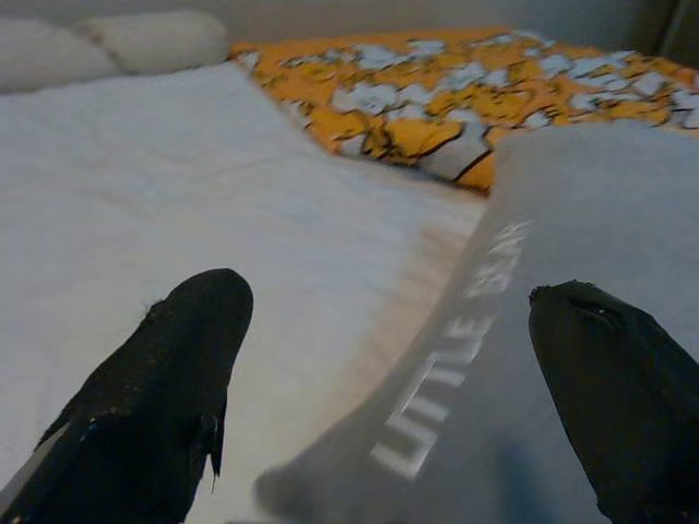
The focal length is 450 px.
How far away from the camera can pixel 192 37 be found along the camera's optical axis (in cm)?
99.3

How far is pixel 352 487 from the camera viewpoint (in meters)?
0.17

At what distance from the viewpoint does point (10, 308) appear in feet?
1.26

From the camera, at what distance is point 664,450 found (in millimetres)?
62

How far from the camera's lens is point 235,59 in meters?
1.03

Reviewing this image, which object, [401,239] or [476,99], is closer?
[401,239]

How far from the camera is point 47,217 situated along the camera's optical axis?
1.656ft

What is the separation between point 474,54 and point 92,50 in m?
0.84

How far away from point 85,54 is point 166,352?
109.6 cm

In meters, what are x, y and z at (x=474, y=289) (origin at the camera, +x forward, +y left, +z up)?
(0.230, -0.061, -0.013)

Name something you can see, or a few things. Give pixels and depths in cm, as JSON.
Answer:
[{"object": "cushion", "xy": [498, 360], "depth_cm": 18.4}]

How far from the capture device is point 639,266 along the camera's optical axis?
20.4cm

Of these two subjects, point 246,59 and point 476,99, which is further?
point 246,59

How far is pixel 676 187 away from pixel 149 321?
11.15 inches

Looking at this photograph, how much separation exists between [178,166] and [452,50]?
0.78m

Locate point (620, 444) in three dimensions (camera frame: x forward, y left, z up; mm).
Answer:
(71, -42, -28)

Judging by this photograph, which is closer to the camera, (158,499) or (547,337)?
(158,499)

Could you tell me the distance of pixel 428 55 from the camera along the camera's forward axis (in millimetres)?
1060
